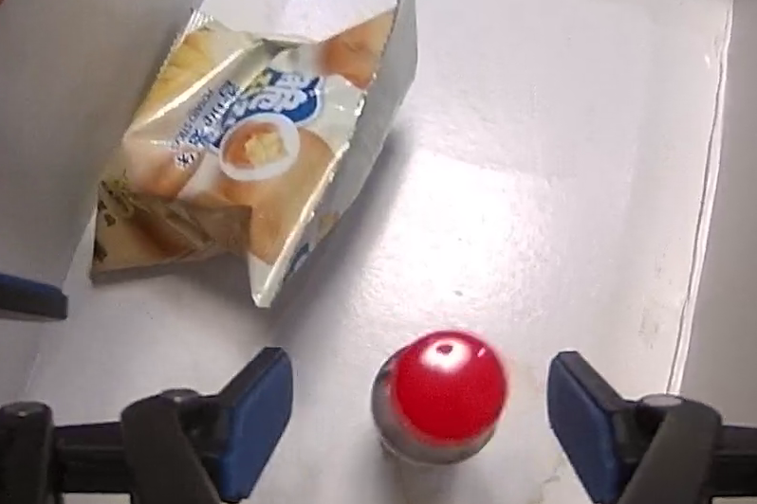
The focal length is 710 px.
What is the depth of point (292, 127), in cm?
19.0
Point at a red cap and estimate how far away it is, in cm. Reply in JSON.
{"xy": [446, 376], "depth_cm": 11.8}
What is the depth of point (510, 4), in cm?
27.3
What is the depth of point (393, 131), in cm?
25.0
